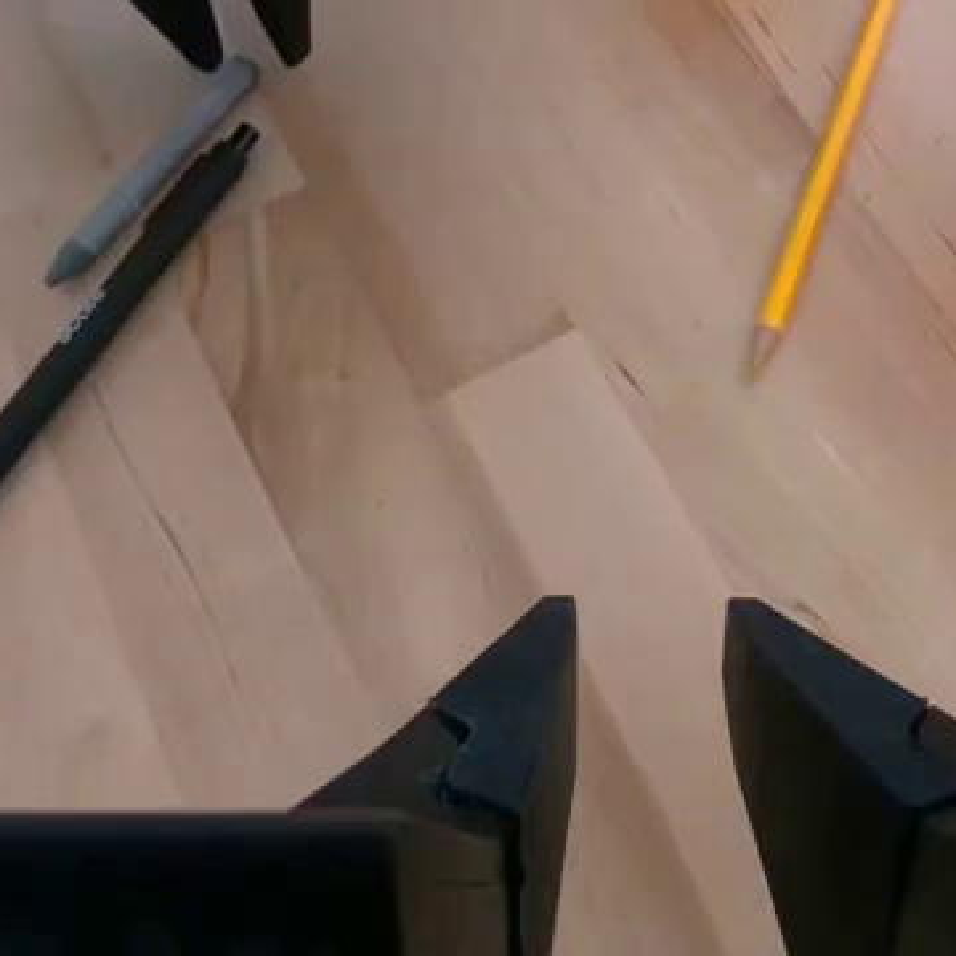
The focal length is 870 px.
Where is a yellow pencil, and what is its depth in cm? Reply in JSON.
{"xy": [835, 147], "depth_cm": 24.9}
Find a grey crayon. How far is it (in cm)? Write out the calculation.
Pixel: (168, 155)
Opposite edges: (49, 285), (250, 62)
Apparent size = sqrt((250 - 49)**2 + (285 - 62)**2) = 300 px
Physical size ~ 8.9 cm
Distance = focal length * physical size / apparent size = 870 * 8.9 / 300 = 25.8 cm
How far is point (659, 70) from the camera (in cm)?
26.3
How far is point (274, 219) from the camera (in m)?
0.25
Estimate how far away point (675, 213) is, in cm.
24.7
